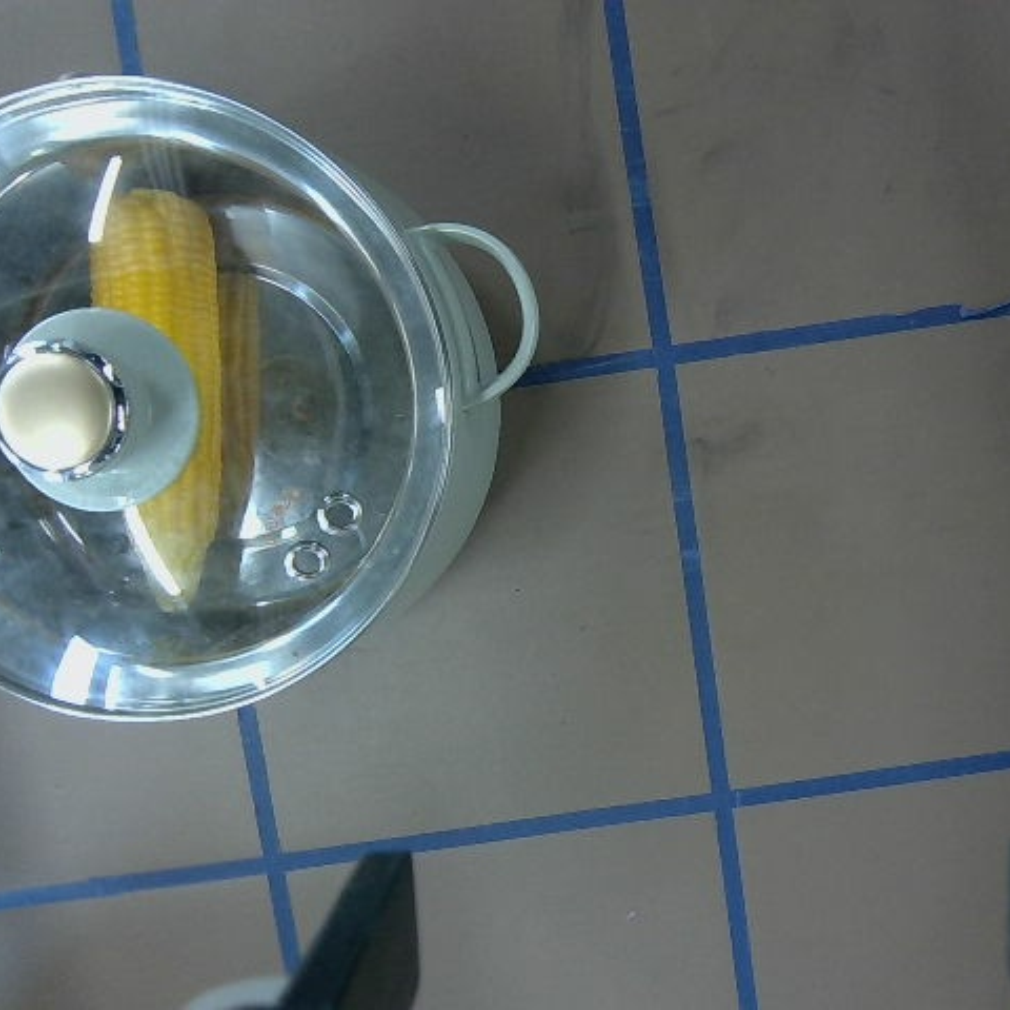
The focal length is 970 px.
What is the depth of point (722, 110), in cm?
48.3
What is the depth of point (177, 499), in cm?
39.6
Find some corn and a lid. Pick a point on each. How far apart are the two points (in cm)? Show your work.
Corn: at (163, 295), depth ≈ 39.9 cm
Lid: at (312, 379), depth ≈ 41.9 cm
Difference across the image ≈ 6.4 cm
Depth difference = 41.9 - 39.9 = 2.0 cm
Straight-line distance = √(difference across the image² + depth difference²) = √(6.4² + 2.0²) = 6.7 cm
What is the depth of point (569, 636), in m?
0.51
